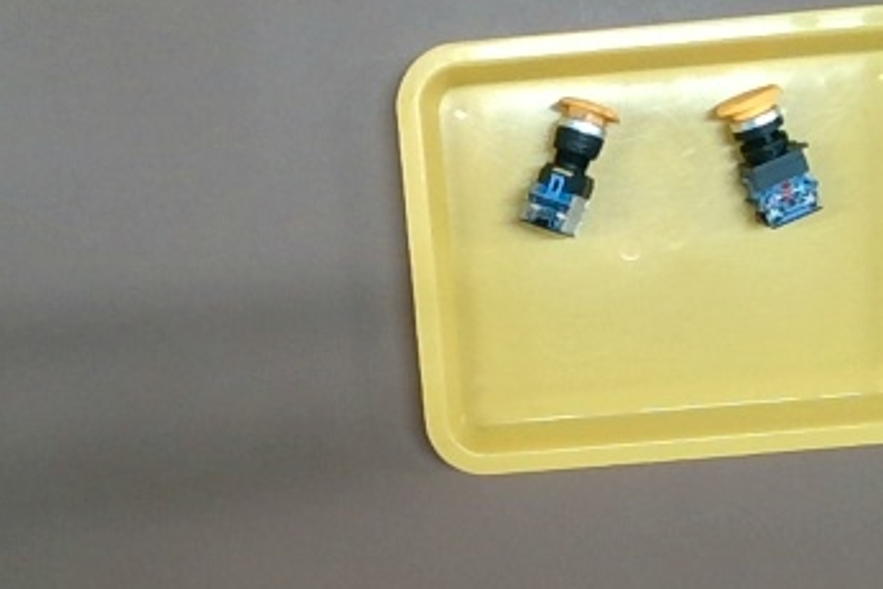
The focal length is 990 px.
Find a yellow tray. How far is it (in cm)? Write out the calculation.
Location: (685, 330)
Edges: (676, 27), (711, 454)
Size in pixels = √((711 − 676)² + (454 − 27)²) = 428 px
True size ≈ 25.9 cm
Depth = focal length × true size / size in pixels = 990 × 25.9 / 428 = 59.9 cm
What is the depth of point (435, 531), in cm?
65.1
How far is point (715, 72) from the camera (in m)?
0.597
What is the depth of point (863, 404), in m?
0.623
